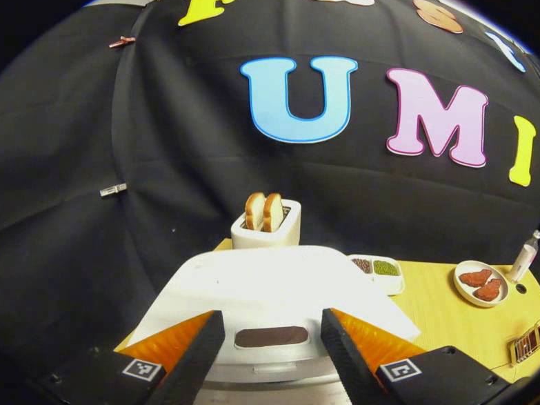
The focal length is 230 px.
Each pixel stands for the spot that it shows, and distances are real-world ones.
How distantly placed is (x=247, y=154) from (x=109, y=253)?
651 mm

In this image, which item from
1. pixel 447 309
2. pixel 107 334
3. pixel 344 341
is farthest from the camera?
pixel 107 334

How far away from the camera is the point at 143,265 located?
0.795m

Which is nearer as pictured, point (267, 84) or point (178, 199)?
point (267, 84)

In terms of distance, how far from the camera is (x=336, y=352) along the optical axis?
9.8 cm

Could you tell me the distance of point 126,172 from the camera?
69.1 cm

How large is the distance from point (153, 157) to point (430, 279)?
0.958 meters

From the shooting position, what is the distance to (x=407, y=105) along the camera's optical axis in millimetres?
459

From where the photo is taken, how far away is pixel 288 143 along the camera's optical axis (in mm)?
584

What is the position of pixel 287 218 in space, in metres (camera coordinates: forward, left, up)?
(0.487, -0.038, -0.040)

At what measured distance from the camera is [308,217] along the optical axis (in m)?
0.649

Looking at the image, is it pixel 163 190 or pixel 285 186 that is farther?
pixel 163 190

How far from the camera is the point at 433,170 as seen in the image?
492 mm

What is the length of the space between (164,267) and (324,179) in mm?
759

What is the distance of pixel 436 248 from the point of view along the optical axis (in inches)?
21.99

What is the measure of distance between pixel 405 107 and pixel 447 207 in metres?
0.348

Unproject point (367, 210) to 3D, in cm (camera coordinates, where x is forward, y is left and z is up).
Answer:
(59.4, -28.3, -2.3)

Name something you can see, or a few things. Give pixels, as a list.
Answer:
- dark oval button [271,336]
- white rice cooker [269,283]
